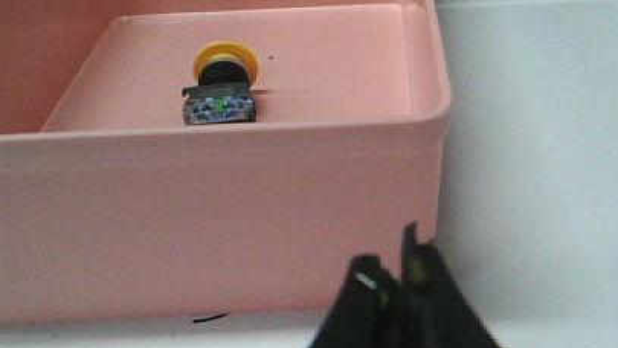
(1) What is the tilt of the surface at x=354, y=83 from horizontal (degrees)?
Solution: 1
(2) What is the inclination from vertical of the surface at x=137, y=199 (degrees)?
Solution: 3
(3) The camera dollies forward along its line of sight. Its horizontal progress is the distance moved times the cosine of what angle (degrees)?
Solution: 37
